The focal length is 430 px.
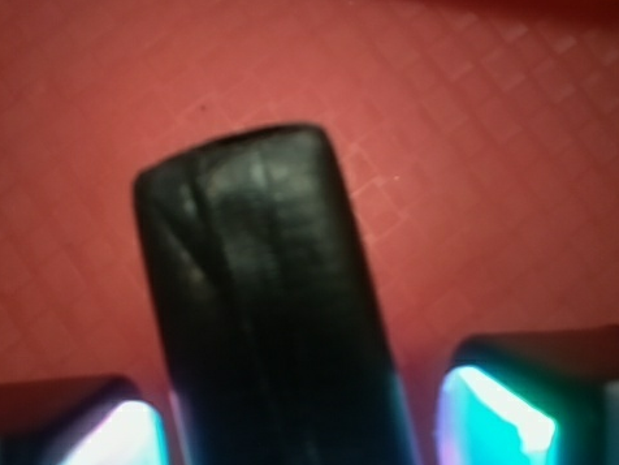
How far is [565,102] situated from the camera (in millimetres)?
96

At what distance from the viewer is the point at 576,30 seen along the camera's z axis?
9.9 centimetres

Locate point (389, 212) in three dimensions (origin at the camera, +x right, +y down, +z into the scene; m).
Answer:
(0.017, -0.004, 0.090)

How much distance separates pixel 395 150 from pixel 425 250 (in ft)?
0.072

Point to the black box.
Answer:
[275, 348]

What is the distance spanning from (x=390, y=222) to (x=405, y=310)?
18mm

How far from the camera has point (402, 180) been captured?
9.1 centimetres

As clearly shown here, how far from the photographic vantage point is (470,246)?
0.090 m

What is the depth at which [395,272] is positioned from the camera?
88mm

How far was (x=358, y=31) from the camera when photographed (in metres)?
0.094

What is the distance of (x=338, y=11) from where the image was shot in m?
0.094

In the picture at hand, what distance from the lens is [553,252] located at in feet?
0.301

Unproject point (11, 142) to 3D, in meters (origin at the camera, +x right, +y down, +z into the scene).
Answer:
(-0.062, -0.019, 0.085)

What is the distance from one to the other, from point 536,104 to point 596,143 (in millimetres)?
17
